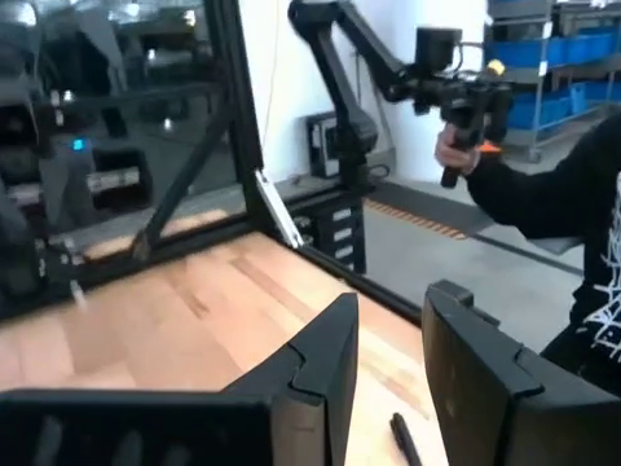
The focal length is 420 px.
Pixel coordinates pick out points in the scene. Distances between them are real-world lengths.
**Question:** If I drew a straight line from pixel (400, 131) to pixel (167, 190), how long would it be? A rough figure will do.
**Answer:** About 307 centimeters.

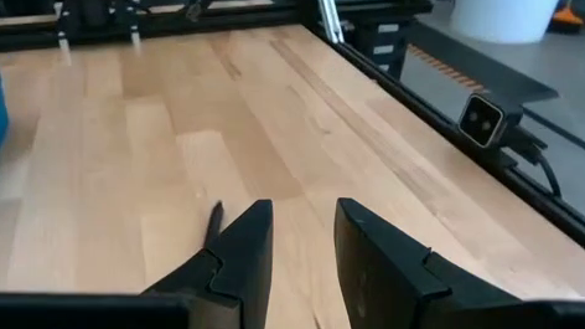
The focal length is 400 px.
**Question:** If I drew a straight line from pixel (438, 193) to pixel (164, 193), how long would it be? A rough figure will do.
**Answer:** About 25 centimeters.

